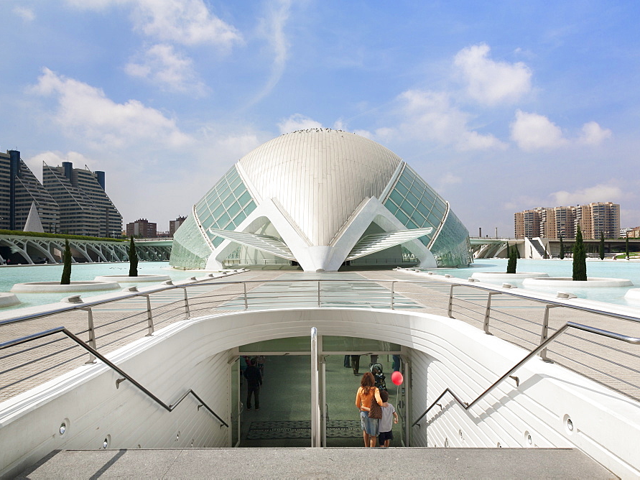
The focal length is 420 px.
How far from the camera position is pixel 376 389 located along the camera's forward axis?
6.32 metres

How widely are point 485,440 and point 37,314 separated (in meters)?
5.05

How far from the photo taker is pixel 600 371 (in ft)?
12.8

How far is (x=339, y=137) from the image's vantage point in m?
34.6

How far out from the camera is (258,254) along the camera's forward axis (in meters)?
35.6

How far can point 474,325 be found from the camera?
6.67 metres

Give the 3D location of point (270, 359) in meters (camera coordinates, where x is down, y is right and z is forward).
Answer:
(3.28, -1.36, 11.51)

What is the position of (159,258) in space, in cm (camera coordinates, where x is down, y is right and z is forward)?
(300, -2644, 6918)

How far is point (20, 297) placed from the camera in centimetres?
1358

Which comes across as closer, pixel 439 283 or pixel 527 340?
pixel 527 340

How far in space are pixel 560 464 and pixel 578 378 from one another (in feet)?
3.21

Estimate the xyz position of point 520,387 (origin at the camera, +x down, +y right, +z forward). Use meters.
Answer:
(1.51, 2.05, 4.27)

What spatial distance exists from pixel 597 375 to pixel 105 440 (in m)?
4.87

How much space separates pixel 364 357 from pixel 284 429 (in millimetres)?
2593

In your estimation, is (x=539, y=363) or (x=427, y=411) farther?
(x=427, y=411)

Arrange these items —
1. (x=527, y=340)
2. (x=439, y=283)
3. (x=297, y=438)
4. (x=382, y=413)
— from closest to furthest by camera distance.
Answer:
(x=527, y=340), (x=382, y=413), (x=297, y=438), (x=439, y=283)

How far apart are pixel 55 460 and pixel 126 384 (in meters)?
1.36

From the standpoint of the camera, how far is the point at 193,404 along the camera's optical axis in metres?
6.91

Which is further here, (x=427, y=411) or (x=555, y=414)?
(x=427, y=411)

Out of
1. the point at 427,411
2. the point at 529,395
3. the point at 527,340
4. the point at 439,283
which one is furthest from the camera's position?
the point at 439,283

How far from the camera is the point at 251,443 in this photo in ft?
31.7

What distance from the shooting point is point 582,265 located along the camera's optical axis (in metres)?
16.6

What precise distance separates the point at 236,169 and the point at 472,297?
27658 mm
